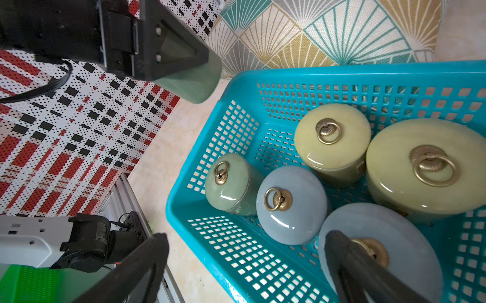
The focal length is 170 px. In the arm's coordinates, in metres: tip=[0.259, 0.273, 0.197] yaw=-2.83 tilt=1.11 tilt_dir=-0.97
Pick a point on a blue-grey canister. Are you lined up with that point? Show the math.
Blue-grey canister: at (381, 251)
Going straight down, the gripper lands at: (312, 259)
Offset right in the image ≈ 0.069 m
Offset up in the image ≈ 0.001 m
Image right, in the arm's axes = (cos(yaw), sin(yaw)) = (cos(-2.83), sin(-2.83)) = (-0.952, -0.307)
Image up, in the arm's axes = (-sin(yaw), cos(yaw)) = (0.307, -0.952)
Move = offset right × image right + offset up × image up = 0.069 × (-0.952, -0.307) + 0.001 × (0.307, -0.952) = (-0.065, -0.022) m
Target = tip + move = (0.259, 0.273) + (-0.065, -0.022) = (0.194, 0.251) m
Length of the move = √((-0.065)² + (-0.022)²) = 0.069 m
Lined up (within 0.02 m)? 0.069 ≥ 0.02, so no
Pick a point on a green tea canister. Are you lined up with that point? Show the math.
Green tea canister: at (193, 84)
Going straight down, the gripper lands at: (312, 259)
Offset right in the image ≈ -0.066 m
Offset up in the image ≈ 0.163 m
Image right, in the arm's axes = (cos(yaw), sin(yaw)) = (cos(-2.83), sin(-2.83)) = (-0.952, -0.307)
Image up, in the arm's axes = (-sin(yaw), cos(yaw)) = (0.307, -0.952)
Move = offset right × image right + offset up × image up = -0.066 × (-0.952, -0.307) + 0.163 × (0.307, -0.952) = (0.113, -0.135) m
Target = tip + move = (0.259, 0.273) + (0.113, -0.135) = (0.372, 0.138) m
Length of the move = √(0.113² + (-0.135)²) = 0.176 m
Lined up (within 0.02 m)? 0.176 ≥ 0.02, so no
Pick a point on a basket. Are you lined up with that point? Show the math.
Basket: at (342, 68)
Going straight down, the gripper lands at: (312, 259)
Offset right in the image ≈ 0.092 m
Offset up in the image ≈ 0.176 m
Image right, in the arm's axes = (cos(yaw), sin(yaw)) = (cos(-2.83), sin(-2.83)) = (-0.952, -0.307)
Image up, in the arm's axes = (-sin(yaw), cos(yaw)) = (0.307, -0.952)
Move = offset right × image right + offset up × image up = 0.092 × (-0.952, -0.307) + 0.176 × (0.307, -0.952) = (-0.034, -0.196) m
Target = tip + move = (0.259, 0.273) + (-0.034, -0.196) = (0.225, 0.077) m
Length of the move = √((-0.034)² + (-0.196)²) = 0.199 m
Lined up (within 0.02 m)? 0.199 ≥ 0.02, so no
